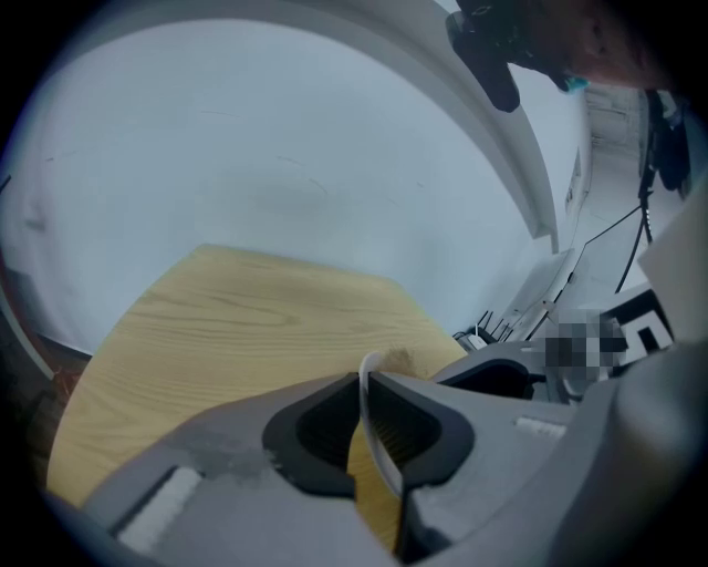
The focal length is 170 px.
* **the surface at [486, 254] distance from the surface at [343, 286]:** 77.5 cm
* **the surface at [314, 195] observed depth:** 35.5 cm
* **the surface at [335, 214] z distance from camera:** 39.5 cm
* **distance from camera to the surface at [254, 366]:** 15.2 cm
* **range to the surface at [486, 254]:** 70.6 cm
